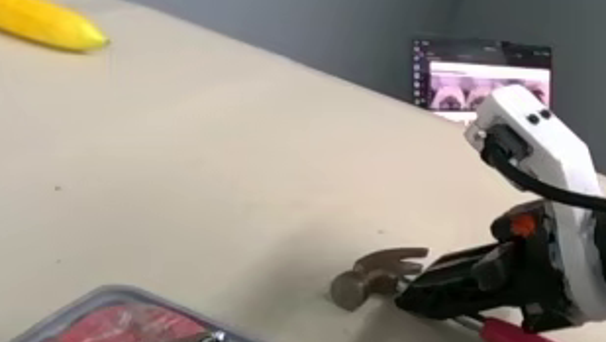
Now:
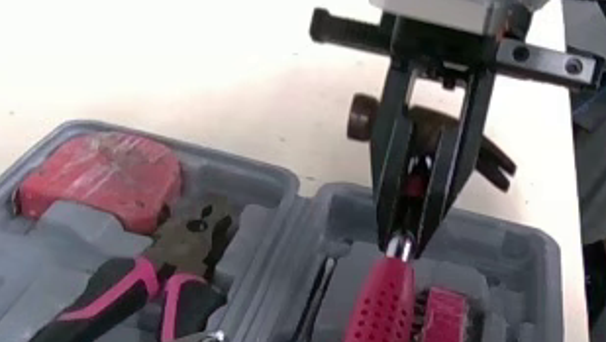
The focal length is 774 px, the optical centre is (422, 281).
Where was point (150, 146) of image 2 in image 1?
[188, 328]
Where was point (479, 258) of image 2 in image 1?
out of view
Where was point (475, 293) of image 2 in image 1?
out of view
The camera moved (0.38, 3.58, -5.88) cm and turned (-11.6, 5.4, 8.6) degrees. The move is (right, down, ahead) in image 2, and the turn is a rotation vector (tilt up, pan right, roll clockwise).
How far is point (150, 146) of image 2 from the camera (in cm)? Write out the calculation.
Same point in image 1: (188, 328)
Lens distortion: small
Without the rotation = (188, 328) rotated by (11.6, -5.4, -8.6) degrees = (103, 212)
Shift in y = 212 - 146 = 66 px
Pixels from centre = 212 - 281 = -69 px
Depth = (focal length * move down - pixels from centre * move ahead) / shift = (774 * 3.58 - (-69) * (-5.88)) / 66 = (2770.92 - 405.72) / 66 = 2365.2 / 66 = 35.8 cm
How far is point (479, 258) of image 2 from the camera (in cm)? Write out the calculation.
Same point in image 1: out of view, so can't triangulate
Depth by eye ≈ 35.7 cm
